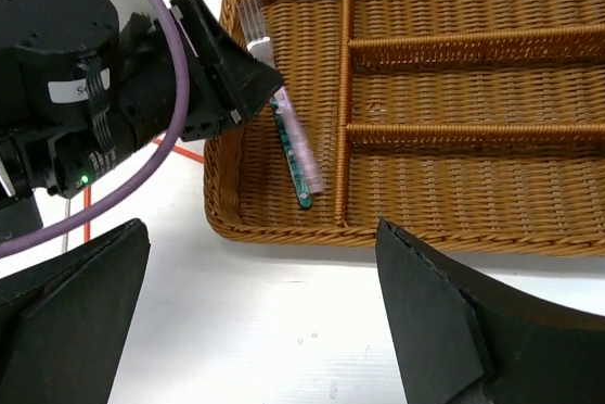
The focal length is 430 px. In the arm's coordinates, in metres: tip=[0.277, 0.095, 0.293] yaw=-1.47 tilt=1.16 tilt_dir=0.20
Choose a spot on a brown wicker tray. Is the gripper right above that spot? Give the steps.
Brown wicker tray: pixel (450, 65)
Where the gripper would land: (336, 274)
Error right in the image ≈ 0.122 m
Error up in the image ≈ 0.204 m
Image right, in the arm's axes = (cos(yaw), sin(yaw)) = (cos(-1.47), sin(-1.47)) = (0.101, -0.995)
Image up, in the arm's axes = (-sin(yaw), cos(yaw)) = (0.995, 0.101)
Move = error right × image right + error up × image up = 0.122 × (0.101, -0.995) + 0.204 × (0.995, 0.101) = (0.215, -0.101) m
Target = tip + move = (0.277, 0.095) + (0.215, -0.101) = (0.492, -0.006) m
Distance to move = √(0.215² + (-0.101)²) = 0.238 m
Lined up (within 0.02 m)? 0.238 ≥ 0.02, so no
